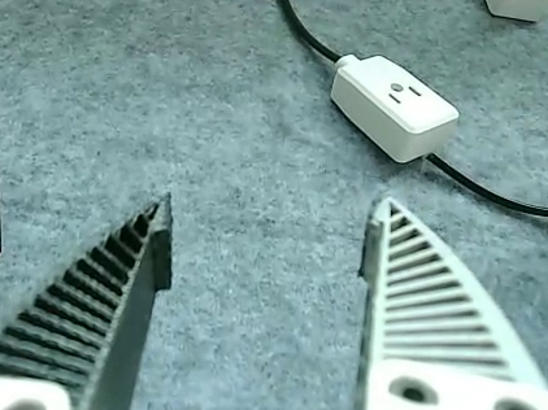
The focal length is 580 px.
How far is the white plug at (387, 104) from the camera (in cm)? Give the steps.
True span ~ 5.6 cm
Opposite edges: (336, 65), (441, 146)
Apparent span = sqrt((441 - 336)**2 + (146 - 65)**2) = 133 px
Depth = focal length * true span / apparent span = 580 * 5.6 / 133 = 24.4 cm
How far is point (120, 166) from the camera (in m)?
0.230
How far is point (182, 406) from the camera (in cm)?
17.8
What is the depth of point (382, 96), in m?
0.245
